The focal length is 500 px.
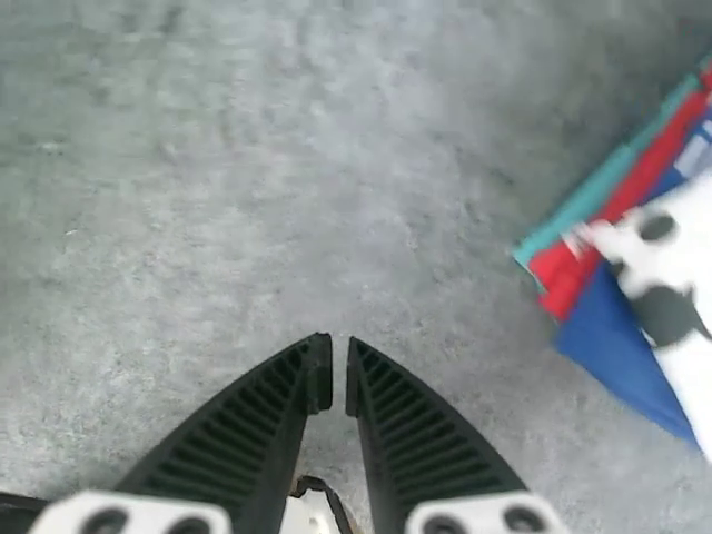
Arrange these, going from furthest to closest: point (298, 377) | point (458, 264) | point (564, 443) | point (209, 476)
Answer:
point (564, 443)
point (458, 264)
point (298, 377)
point (209, 476)

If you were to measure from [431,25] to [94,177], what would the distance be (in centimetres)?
15.2

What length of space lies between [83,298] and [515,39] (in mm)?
217

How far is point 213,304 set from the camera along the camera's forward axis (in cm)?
23.3

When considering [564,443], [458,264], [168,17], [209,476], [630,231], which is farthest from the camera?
[564,443]

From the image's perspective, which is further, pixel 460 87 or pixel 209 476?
pixel 460 87

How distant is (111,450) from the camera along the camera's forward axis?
0.260 meters

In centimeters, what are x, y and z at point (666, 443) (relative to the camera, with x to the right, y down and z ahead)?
(15.7, 9.2, 26.3)

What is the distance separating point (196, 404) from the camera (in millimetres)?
251

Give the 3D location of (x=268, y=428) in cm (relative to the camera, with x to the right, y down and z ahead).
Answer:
(-1.9, 3.1, 9.8)

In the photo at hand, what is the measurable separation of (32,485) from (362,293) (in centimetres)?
20.8

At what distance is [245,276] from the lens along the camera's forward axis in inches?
9.00

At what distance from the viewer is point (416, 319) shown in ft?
0.777

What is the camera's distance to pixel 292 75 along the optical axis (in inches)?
7.87

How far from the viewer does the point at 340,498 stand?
270 millimetres

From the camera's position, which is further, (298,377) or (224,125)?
(224,125)

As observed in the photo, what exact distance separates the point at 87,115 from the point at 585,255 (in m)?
0.205

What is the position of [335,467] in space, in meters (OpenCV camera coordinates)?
(-0.017, 0.105, 0.263)

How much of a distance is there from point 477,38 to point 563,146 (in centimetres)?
5.7

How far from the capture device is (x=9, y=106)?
20.2 cm

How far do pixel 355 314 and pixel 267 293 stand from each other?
42mm

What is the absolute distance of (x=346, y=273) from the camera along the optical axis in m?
0.229

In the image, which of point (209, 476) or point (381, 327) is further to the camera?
point (381, 327)
